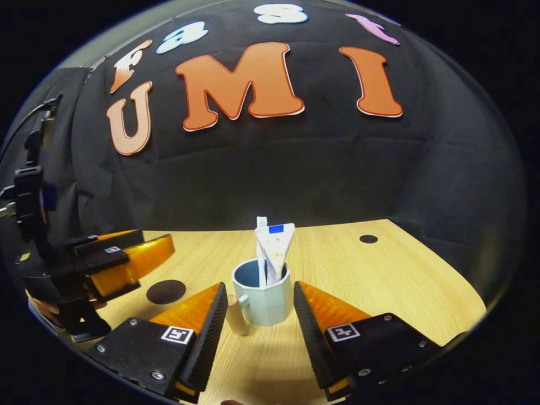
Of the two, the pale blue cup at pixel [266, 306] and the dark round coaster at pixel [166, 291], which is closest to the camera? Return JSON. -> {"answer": "pale blue cup"}
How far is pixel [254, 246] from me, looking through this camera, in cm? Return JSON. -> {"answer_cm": 48.2}
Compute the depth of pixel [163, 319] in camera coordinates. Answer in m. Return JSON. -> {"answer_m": 0.071}
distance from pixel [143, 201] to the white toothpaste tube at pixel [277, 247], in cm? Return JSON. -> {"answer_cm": 64.7}
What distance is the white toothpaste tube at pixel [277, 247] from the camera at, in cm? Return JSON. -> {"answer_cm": 20.1}
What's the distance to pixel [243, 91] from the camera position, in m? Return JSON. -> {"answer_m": 0.410}
